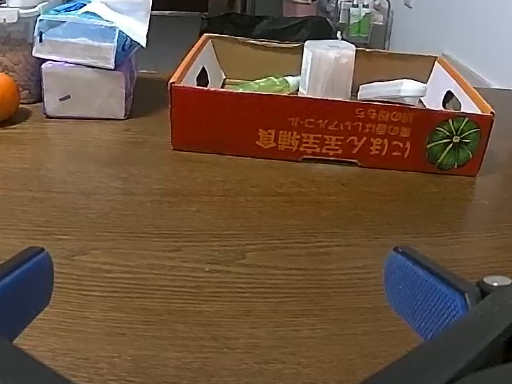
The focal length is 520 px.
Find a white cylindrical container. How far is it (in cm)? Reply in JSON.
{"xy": [328, 70], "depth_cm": 64.1}
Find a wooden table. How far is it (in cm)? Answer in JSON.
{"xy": [154, 209], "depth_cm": 43.4}
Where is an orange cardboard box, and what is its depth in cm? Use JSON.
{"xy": [328, 136], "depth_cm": 51.0}
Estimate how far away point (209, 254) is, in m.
0.380
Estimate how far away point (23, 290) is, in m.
0.117
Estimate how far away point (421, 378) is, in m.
0.065
